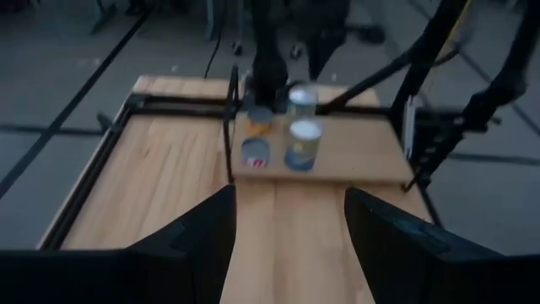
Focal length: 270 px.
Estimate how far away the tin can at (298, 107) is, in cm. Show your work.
Actual size ~ 6.1 cm
Edges: (287, 105), (315, 110)
Size in the image = sqrt((315 - 287)**2 + (110 - 105)**2) = 28 px
Depth = focal length * actual size / size in the image = 270 * 6.1 / 28 = 58.8 cm
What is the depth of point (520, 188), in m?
1.789
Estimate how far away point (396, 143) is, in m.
0.667
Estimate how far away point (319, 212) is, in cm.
57.5
